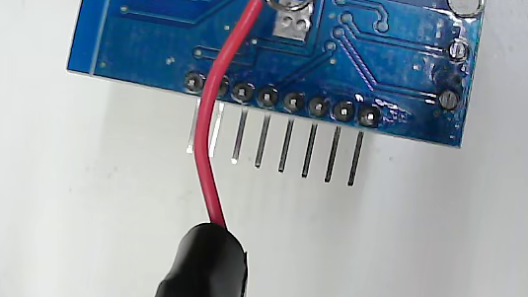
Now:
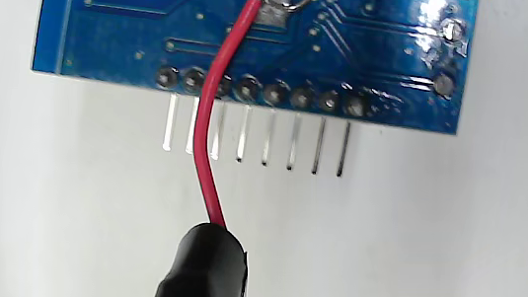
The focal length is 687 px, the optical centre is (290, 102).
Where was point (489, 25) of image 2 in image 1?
[494, 59]
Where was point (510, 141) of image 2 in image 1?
[511, 170]
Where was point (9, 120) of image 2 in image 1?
[33, 131]
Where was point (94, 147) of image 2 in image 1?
[114, 160]
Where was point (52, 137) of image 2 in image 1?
[74, 149]
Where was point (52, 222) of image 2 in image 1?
[69, 230]
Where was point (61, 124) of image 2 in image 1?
[84, 137]
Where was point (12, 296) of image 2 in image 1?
out of view
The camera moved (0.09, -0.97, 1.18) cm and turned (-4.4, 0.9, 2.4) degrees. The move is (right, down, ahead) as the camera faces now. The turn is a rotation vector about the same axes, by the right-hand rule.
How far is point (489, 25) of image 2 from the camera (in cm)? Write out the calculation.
Same point in image 1: (494, 59)
Lens distortion: too large to triangulate
Depth by eye ≈ 21.1 cm
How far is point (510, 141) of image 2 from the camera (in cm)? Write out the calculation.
Same point in image 1: (511, 170)
Lens distortion: too large to triangulate
Depth by eye ≈ 21.2 cm
